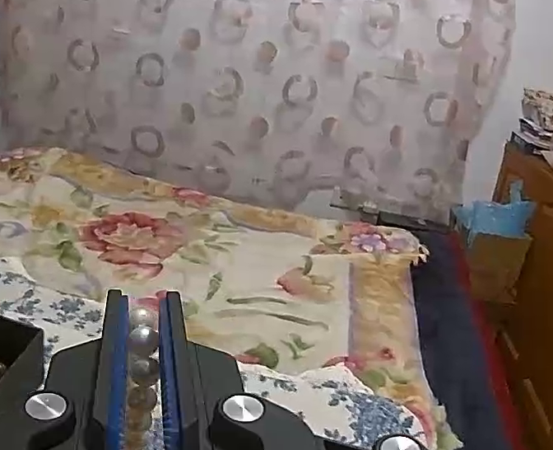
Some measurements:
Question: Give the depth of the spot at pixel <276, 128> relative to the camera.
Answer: 2.14 meters.

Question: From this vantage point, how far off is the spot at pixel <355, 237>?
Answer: 1.45 meters.

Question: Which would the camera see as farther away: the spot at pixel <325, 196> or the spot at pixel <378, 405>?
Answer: The spot at pixel <325, 196>.

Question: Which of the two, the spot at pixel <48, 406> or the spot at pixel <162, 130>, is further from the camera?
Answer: The spot at pixel <162, 130>.

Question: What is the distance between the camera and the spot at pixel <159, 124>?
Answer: 2.16 meters.

